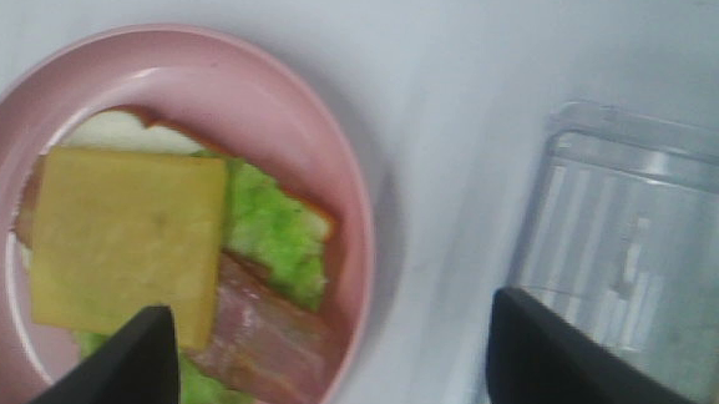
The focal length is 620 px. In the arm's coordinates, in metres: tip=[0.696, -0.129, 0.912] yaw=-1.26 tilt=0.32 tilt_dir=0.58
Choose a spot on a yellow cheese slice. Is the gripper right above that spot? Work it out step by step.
Yellow cheese slice: at (127, 227)
Where the gripper would land: (343, 229)
Error right in the image ≈ -0.093 m
Error up in the image ≈ 0.002 m
Image right, in the arm's axes = (cos(yaw), sin(yaw)) = (cos(-1.26), sin(-1.26)) = (0.306, -0.952)
Image up, in the arm's axes = (-sin(yaw), cos(yaw)) = (0.952, 0.306)
Move = error right × image right + error up × image up = -0.093 × (0.306, -0.952) + 0.002 × (0.952, 0.306) = (-0.027, 0.089) m
New position = tip + move = (0.696, -0.129) + (-0.027, 0.089) = (0.669, -0.040) m
Length of the move = √((-0.027)² + 0.089²) = 0.093 m
Lined up (within 0.02 m)? 0.093 ≥ 0.02, so no
